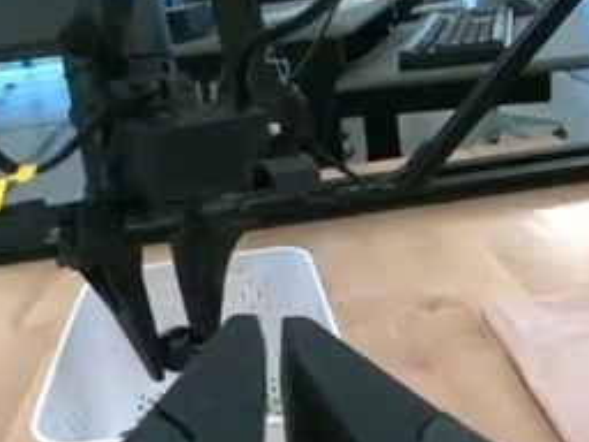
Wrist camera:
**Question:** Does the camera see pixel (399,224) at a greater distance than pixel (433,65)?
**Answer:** Nope

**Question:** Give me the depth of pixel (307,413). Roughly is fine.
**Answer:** 9 cm

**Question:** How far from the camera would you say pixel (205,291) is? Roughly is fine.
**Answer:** 38 cm

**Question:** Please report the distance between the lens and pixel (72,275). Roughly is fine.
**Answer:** 72 cm

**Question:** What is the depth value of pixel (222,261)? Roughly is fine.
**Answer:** 38 cm

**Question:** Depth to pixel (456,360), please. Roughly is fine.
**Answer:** 51 cm

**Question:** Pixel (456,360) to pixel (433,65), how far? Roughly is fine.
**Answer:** 68 cm

